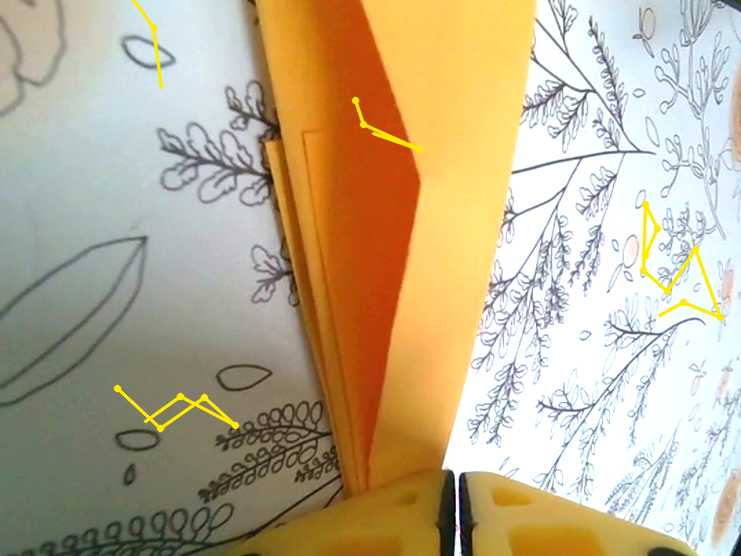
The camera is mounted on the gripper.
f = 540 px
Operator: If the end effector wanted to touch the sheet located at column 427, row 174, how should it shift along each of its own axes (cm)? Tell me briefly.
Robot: That's 0.4 centimeters left, 5.6 centimeters up and 0.2 centimeters back.
